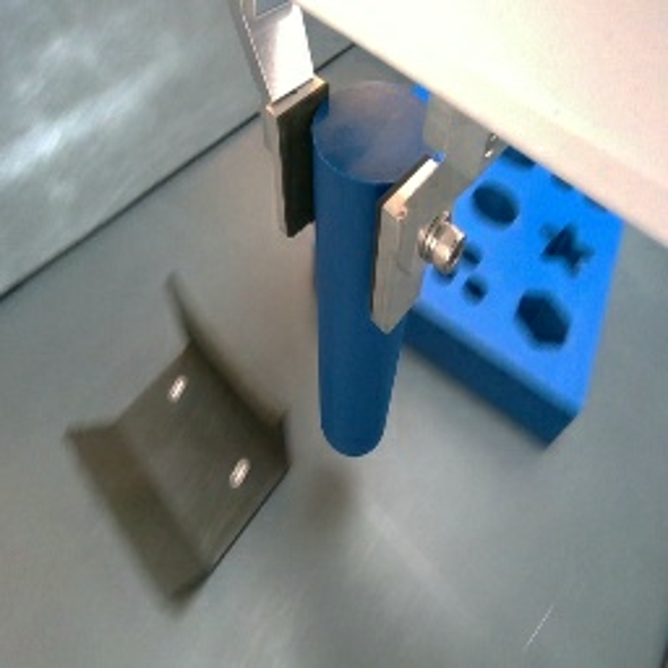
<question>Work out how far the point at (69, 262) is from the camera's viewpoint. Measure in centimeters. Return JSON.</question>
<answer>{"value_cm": 39.0}</answer>
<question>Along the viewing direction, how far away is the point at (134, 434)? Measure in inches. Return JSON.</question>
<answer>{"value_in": 12.3}</answer>
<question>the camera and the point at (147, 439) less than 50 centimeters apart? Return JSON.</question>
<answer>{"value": true}</answer>
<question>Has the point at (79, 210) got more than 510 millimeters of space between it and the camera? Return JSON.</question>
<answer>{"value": false}</answer>
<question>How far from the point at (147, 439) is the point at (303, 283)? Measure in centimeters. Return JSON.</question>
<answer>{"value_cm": 17.0}</answer>
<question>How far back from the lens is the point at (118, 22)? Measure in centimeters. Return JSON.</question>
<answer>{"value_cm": 40.8}</answer>
